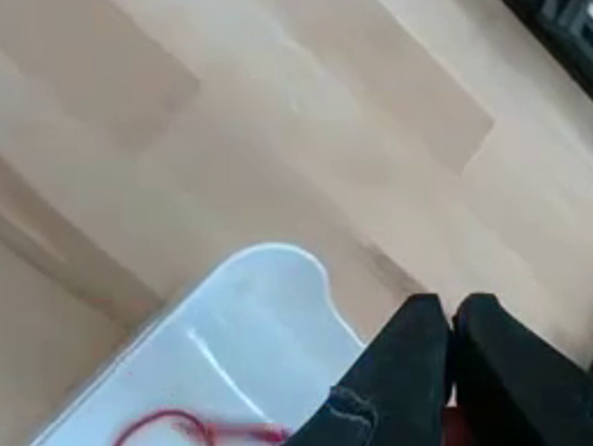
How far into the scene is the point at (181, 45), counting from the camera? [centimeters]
The point at (181, 45) has a depth from the camera of 30.9 cm.

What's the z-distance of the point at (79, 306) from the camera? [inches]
The camera is separated from the point at (79, 306) by 11.4 in.

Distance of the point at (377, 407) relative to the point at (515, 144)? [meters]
The distance of the point at (515, 144) from the point at (377, 407) is about 0.310 m.

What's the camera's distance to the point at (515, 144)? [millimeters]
The point at (515, 144) has a depth from the camera of 359 mm.

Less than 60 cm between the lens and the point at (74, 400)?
yep

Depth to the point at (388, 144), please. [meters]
The point at (388, 144) sits 0.336 m from the camera.

